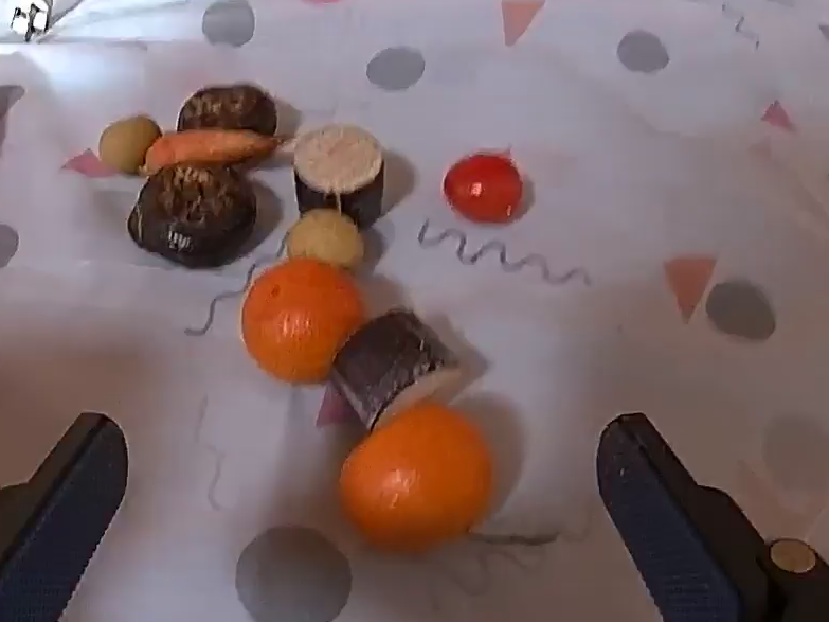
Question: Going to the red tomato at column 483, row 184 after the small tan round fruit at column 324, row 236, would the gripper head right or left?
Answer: Right

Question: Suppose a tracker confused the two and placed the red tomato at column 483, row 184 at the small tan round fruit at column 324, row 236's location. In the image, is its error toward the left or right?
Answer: Left

